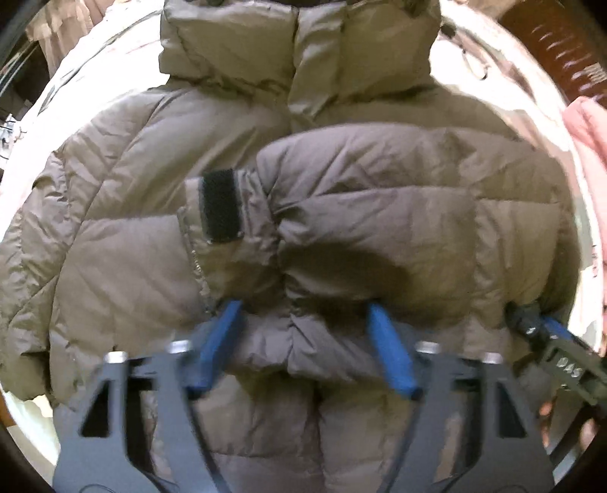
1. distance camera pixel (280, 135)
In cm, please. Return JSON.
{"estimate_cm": 15.1}
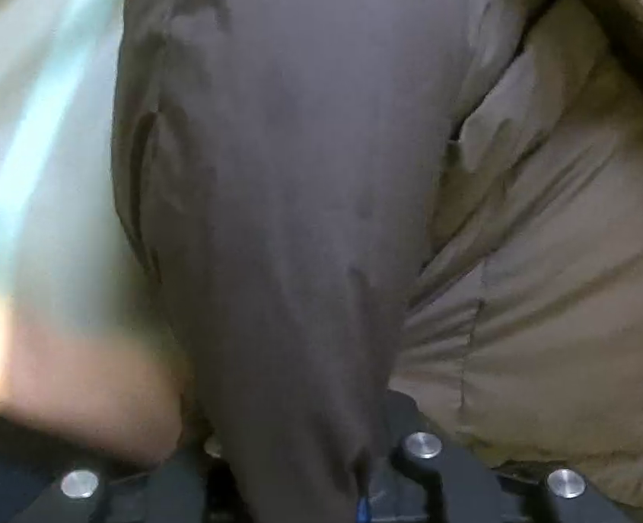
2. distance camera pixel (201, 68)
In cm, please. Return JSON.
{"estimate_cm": 6.2}
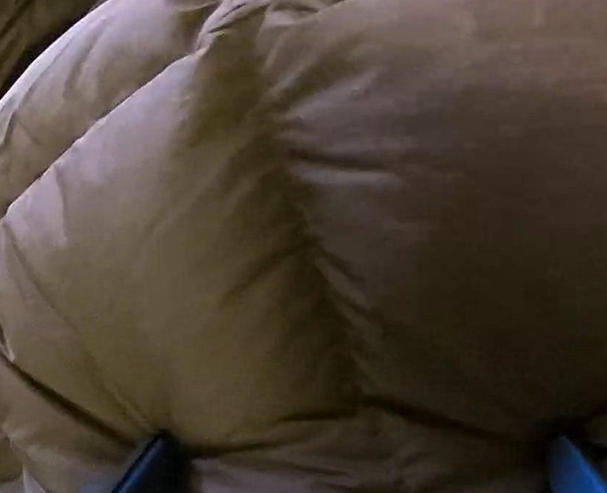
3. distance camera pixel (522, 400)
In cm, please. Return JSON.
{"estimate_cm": 8.2}
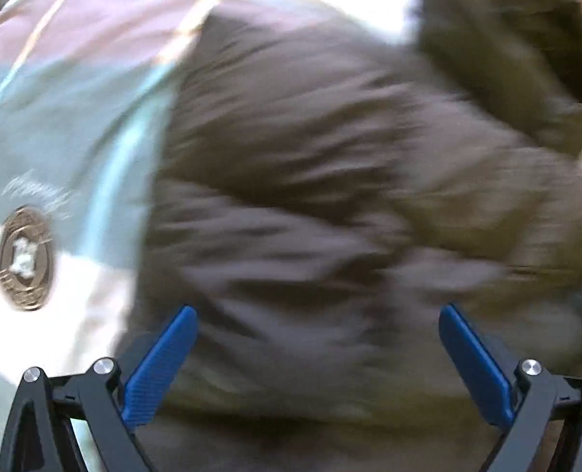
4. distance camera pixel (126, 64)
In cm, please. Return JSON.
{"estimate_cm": 17.9}
